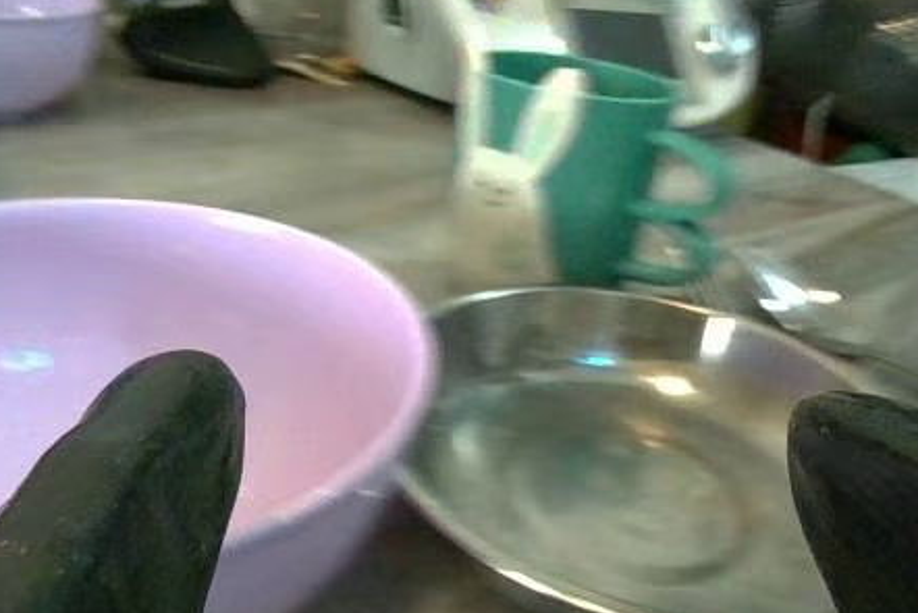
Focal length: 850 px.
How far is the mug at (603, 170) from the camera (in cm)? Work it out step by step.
Actual size ≈ 9.8 cm
Edge pixels: (458, 167), (730, 174)
Apparent size = √((730 − 458)² + (174 − 167)²) = 272 px
Distance from the camera = focal length × actual size / apparent size = 850 × 9.8 / 272 = 30.6 cm
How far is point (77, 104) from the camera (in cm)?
52.0
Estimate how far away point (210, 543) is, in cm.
9.0
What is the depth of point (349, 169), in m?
0.486
